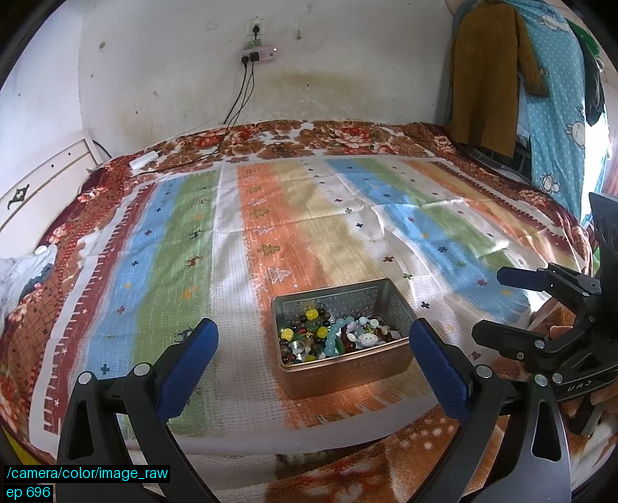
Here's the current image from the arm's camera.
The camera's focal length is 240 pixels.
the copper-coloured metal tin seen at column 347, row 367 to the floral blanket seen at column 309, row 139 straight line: 101.5 cm.
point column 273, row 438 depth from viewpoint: 14.6 cm.
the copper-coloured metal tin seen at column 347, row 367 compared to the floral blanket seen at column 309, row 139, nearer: The copper-coloured metal tin.
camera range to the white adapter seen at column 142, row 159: 81.5 cm.
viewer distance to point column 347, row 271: 38.5 cm.
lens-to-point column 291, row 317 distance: 26.7 cm.
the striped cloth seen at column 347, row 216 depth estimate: 51.8 cm.
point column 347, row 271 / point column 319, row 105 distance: 104.8 cm.
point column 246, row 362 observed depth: 24.9 cm.
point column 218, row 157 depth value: 84.6 cm.
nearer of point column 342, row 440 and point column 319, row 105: Point column 342, row 440.
